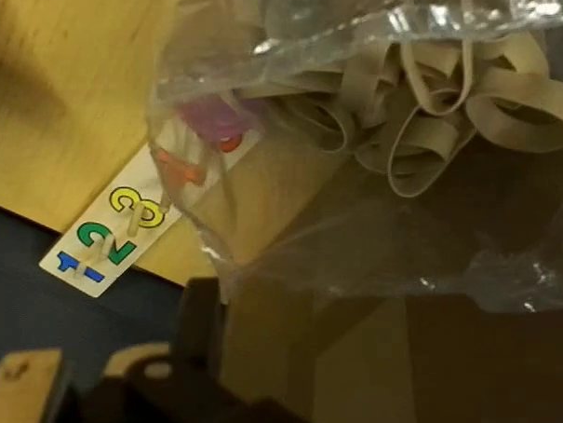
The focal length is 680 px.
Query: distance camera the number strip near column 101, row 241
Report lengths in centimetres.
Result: 50.1
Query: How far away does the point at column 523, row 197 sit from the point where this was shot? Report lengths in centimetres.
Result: 25.6
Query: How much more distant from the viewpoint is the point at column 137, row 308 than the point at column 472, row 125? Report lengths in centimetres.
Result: 27.0
